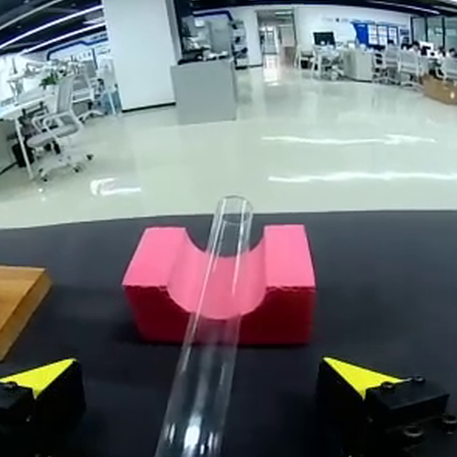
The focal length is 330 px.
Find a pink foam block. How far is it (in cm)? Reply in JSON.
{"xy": [161, 284], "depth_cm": 13.4}
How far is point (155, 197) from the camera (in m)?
2.156
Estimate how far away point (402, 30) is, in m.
4.759
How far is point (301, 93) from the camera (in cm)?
435.9
